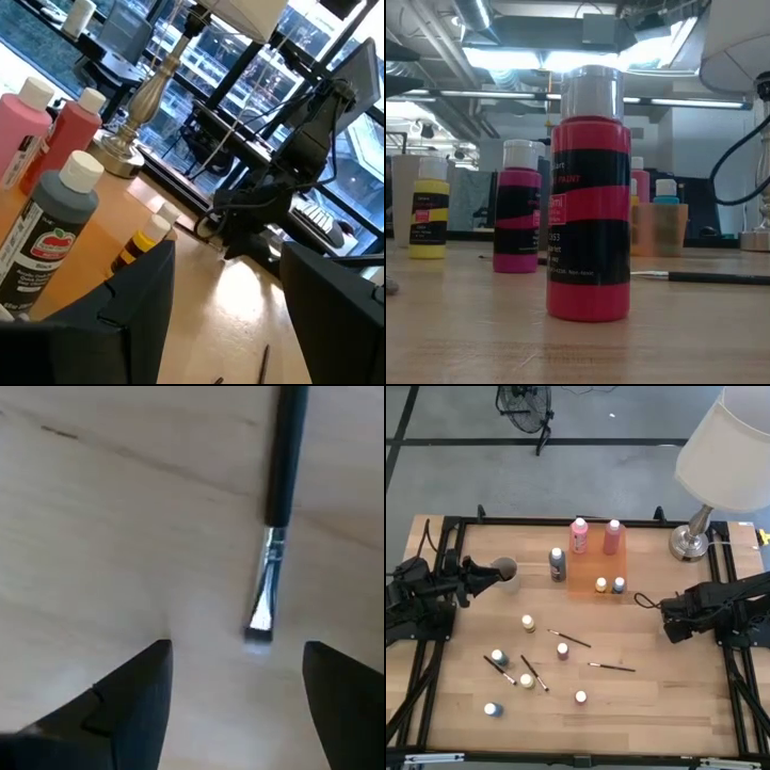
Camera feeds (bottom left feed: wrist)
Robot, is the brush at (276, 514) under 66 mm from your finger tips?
Yep

